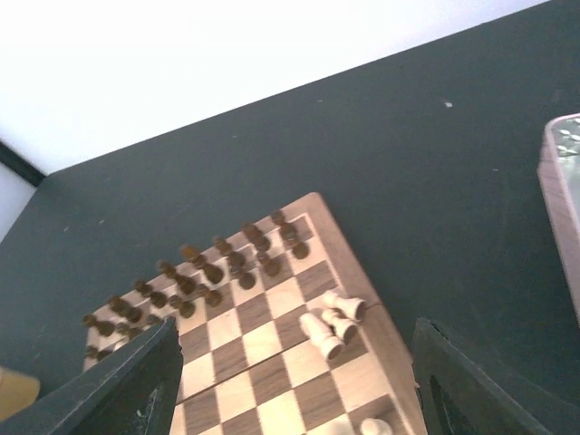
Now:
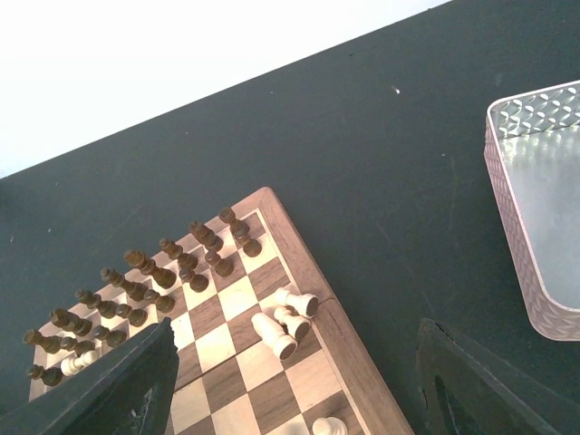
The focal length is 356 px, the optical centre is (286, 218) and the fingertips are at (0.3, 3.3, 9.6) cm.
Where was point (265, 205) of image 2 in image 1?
[314, 209]
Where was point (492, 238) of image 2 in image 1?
[546, 257]
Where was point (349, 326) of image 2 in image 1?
[396, 332]
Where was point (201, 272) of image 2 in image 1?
[249, 270]
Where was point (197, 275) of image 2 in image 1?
[245, 272]
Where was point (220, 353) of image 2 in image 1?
[267, 349]
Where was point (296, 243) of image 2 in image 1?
[344, 248]
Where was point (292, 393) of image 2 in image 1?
[337, 393]
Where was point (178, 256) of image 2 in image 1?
[228, 254]
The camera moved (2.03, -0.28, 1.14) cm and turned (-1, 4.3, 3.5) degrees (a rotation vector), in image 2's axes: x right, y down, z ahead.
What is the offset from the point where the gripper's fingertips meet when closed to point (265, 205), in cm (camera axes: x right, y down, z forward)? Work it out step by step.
In image 1: (314, 209)
Lens distortion: small
Without the rotation = (314, 209) rotated by (1, -4.3, -3.5) degrees = (286, 202)
Shift in x = 286 - 265 = 21 px
Pixels from centre = 286 - 286 = 0 px
Depth = (focal length × move right - pixels from centre × move ahead) / shift = (356 × 2.03 - 0 × 1.14) / 21 = (722.68 - 0) / 21 = 722.68 / 21 = 34.4 cm
Right of the camera = (x - centre x) × depth / focal length = (265 - 286) × 34.4 / 356 = -2.0 cm
Down from the camera = (y - centre y) × depth / focal length = (205 - 218) × 34.4 / 356 = -1.3 cm
Offset = (right, down, depth) - fingertips = (-2.0, -1.3, 34.4) - (0.3, 3.3, 9.6) = (-2.3, -4.6, 24.8) cm
Would closing now pinch that exact spot? no
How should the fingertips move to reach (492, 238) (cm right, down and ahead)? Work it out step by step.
In image 1: (546, 257)
Lens distortion: small, but the shift is too small to rely on once the turn is undone
Depth by eye ≈ 26.4 cm
Right of the camera ≈ 15.5 cm
Down from the camera ≈ 1.5 cm
Offset = (right, down, depth) - fingertips = (15.5, 1.5, 26.4) - (0.3, 3.3, 9.6) = (15.2, -1.8, 16.8) cm
Would closing now pinch that exact spot? no
